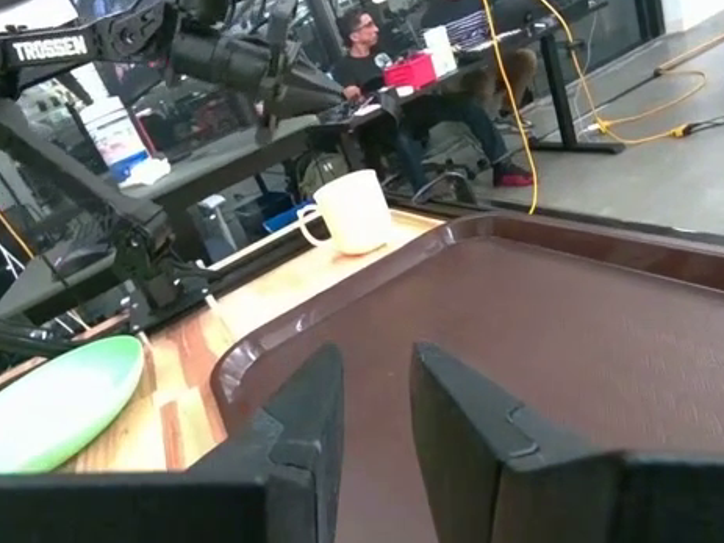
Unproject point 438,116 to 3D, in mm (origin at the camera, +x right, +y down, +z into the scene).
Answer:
(401, -823, 2733)

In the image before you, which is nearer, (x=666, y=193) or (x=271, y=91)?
(x=271, y=91)

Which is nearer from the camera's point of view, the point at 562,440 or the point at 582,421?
the point at 562,440

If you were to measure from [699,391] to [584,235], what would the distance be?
193 mm

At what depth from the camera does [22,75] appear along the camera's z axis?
618mm

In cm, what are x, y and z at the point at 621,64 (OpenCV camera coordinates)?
(224.7, -179.7, 456.1)

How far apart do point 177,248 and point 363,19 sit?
2255 millimetres

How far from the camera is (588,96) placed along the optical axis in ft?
12.94

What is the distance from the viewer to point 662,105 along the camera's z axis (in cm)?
333.3

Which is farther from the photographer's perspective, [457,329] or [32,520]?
[457,329]

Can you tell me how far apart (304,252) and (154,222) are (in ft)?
0.73

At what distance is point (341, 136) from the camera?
2696 mm

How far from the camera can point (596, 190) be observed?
2669mm

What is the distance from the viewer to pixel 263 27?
0.57 metres

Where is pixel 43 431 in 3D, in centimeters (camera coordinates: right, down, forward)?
(-37.0, 18.5, 55.6)

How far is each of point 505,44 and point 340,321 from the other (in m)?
2.63

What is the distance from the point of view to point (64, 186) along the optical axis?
25.29 inches

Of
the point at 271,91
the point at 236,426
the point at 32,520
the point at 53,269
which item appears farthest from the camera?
the point at 53,269

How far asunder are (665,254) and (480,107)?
8.425 ft

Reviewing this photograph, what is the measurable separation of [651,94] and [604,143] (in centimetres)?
91.0

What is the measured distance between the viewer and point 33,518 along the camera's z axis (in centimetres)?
3.3

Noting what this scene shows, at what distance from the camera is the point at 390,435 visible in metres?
0.35

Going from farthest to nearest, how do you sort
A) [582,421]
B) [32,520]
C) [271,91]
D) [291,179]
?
1. [291,179]
2. [271,91]
3. [582,421]
4. [32,520]
